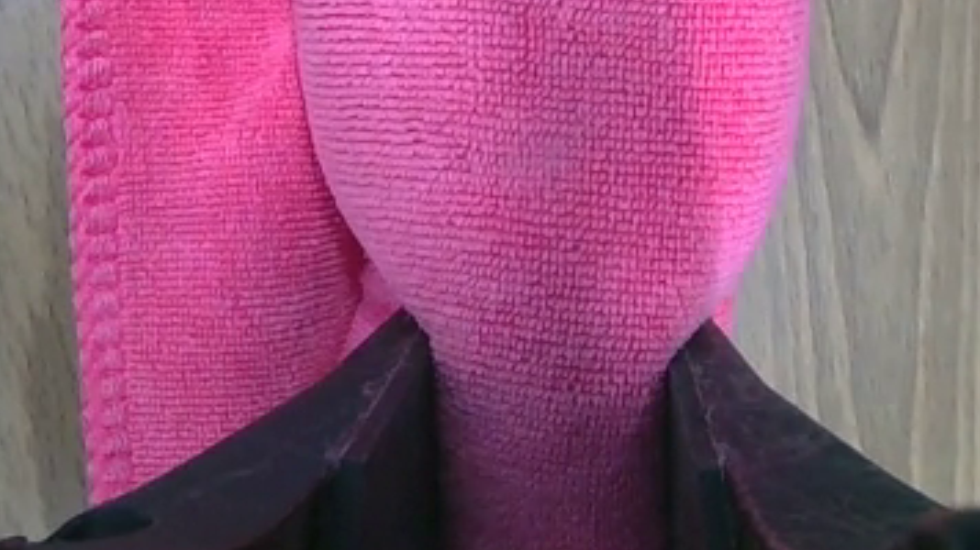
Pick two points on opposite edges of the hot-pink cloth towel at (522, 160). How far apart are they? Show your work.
Actual size ≈ 8.8 cm
Opposite edges: (70, 107), (775, 191)
Size in the image = √((775 - 70)² + (191 - 107)²) = 710 px
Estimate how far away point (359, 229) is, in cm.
12.6
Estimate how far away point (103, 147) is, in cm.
13.6
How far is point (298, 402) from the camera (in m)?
0.102
